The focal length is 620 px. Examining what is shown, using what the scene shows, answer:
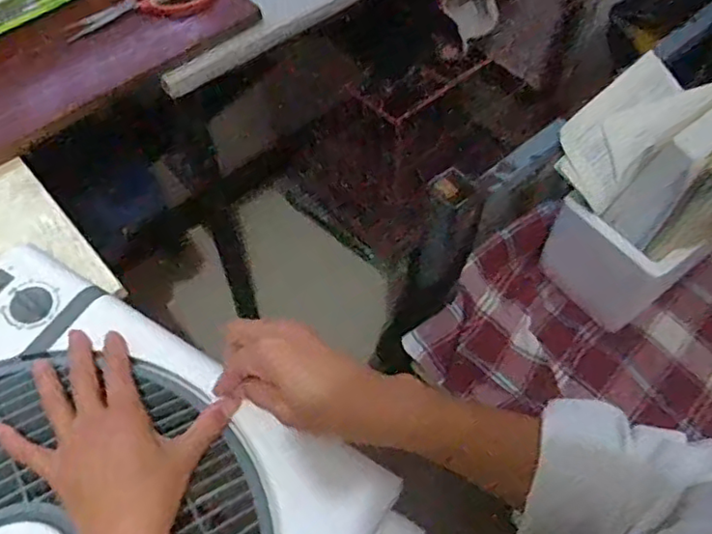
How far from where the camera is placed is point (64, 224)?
0.628m

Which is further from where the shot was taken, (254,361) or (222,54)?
(222,54)

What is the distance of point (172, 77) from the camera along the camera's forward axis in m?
0.732

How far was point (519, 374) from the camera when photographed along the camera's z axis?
0.760 meters

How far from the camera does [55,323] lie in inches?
20.31

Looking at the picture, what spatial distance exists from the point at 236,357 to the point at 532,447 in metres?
0.218

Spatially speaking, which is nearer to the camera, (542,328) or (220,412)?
(220,412)

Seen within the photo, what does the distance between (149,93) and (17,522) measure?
1.581 feet

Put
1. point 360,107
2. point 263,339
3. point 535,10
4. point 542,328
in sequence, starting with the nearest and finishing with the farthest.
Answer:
point 263,339
point 542,328
point 360,107
point 535,10

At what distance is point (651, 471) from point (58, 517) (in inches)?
15.49

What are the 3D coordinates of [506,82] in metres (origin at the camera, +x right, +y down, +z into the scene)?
(0.350, -0.427, 1.427)

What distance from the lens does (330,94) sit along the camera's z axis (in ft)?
3.751

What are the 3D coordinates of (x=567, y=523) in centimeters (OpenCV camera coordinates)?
(14.2, 17.3, 41.1)

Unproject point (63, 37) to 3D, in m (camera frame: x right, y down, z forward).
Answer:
(-0.351, -0.276, 0.763)

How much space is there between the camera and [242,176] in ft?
4.206

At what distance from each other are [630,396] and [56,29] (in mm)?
849

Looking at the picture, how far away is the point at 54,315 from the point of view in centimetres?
51.9

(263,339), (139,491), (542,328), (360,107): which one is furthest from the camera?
(360,107)

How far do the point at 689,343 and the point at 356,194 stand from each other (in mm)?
677

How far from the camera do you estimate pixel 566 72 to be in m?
1.404

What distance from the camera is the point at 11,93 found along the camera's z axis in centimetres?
72.4

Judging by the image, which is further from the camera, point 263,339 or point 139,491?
point 263,339

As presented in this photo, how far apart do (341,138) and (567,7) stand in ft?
1.840
